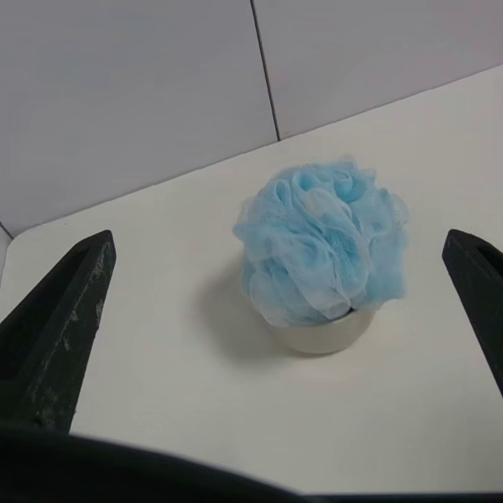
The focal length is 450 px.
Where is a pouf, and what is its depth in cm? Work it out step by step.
Location: (322, 240)
Endpoints: (244, 257), (405, 229)
Size in the image = √((405 − 244)² + (257 − 229)²) = 163 px
True size ≈ 11.8 cm
Distance from the camera = focal length × true size / size in the image = 450 × 11.8 / 163 = 32.6 cm
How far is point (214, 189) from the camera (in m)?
0.590
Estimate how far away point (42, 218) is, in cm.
62.9
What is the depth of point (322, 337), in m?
0.355
